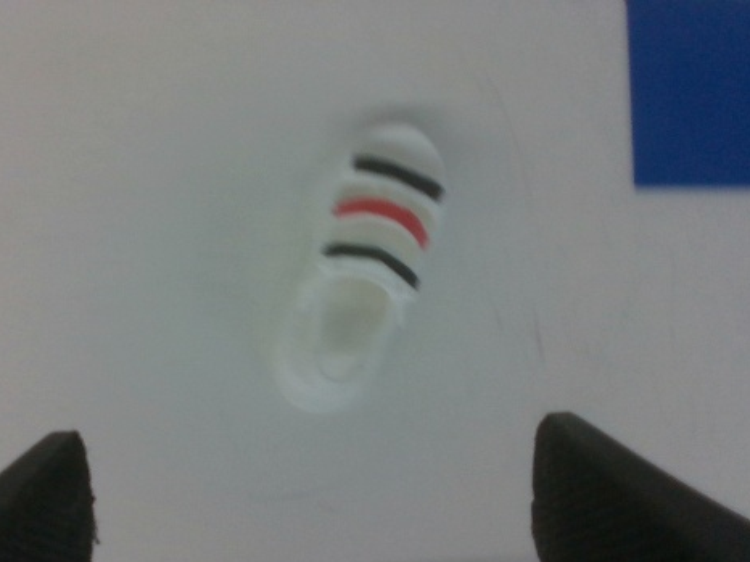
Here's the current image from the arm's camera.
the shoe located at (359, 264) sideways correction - right 2.4 cm
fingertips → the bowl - not found
